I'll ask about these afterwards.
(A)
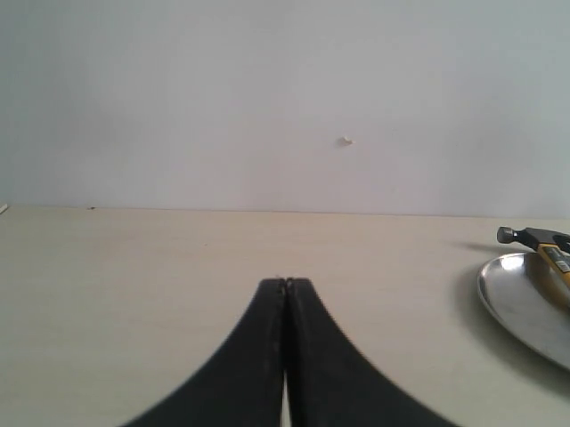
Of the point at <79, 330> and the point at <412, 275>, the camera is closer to the point at <79, 330>.
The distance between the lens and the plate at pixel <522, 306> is 46.1 cm.
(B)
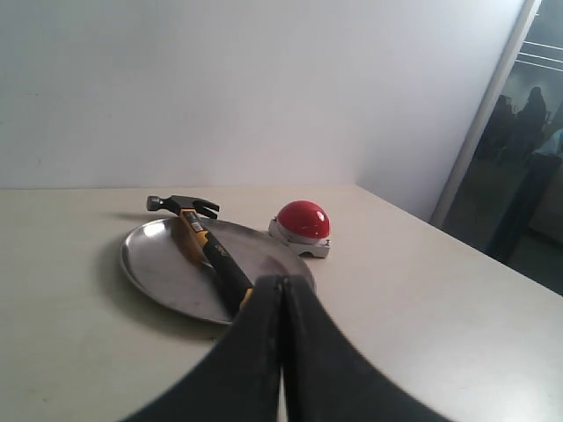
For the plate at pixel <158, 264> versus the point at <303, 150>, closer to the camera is the plate at pixel <158, 264>.
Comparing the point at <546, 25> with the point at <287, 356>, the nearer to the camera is the point at <287, 356>.
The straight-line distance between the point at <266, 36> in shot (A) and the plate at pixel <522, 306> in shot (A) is 40.9 cm.
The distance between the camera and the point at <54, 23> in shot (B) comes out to 57.1 cm.
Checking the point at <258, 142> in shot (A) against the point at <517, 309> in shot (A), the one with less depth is the point at <517, 309> in shot (A).
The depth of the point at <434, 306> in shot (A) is 45.7 cm.
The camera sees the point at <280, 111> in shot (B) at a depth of 85.5 cm.
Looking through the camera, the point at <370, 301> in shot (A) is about 45.8 cm away.
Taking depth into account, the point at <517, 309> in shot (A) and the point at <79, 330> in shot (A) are 42.6 cm apart.
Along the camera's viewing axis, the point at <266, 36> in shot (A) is 51.7 cm out.
